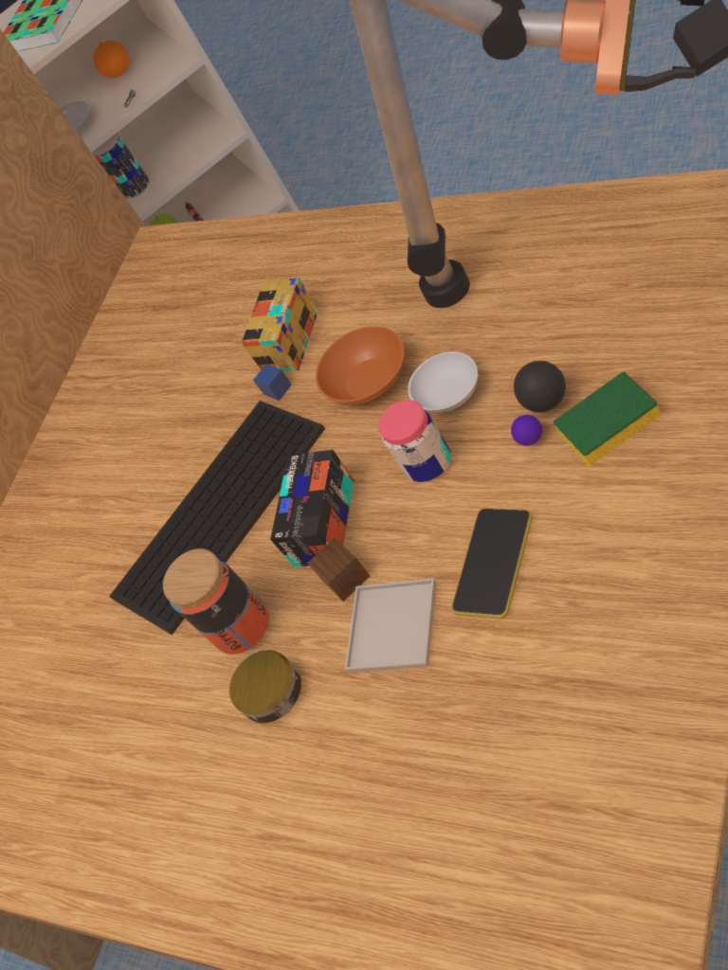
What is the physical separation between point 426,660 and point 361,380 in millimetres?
477

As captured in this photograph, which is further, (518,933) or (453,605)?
(453,605)

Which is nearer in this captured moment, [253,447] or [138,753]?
[138,753]

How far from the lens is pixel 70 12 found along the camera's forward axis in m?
2.120

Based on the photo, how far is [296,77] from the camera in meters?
3.439

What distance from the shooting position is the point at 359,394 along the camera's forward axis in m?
1.698

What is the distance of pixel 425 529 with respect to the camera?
152.3 centimetres

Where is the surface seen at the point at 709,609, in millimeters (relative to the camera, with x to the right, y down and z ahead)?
(377, 136, 1308)

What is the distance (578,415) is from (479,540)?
20.1 centimetres

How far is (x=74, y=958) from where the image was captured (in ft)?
6.738

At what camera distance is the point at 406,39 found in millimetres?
3325

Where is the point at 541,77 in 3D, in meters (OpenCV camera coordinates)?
(0.444, -1.019, 2.993)

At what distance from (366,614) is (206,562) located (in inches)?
8.17

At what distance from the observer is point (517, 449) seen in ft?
5.042

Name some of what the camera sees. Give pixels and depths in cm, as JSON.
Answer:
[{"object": "can", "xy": [264, 686], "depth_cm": 144.2}, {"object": "jar", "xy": [216, 601], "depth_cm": 143.9}]

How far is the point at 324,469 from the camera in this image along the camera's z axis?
1549 millimetres

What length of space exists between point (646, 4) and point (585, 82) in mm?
288

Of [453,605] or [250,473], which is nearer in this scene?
[453,605]
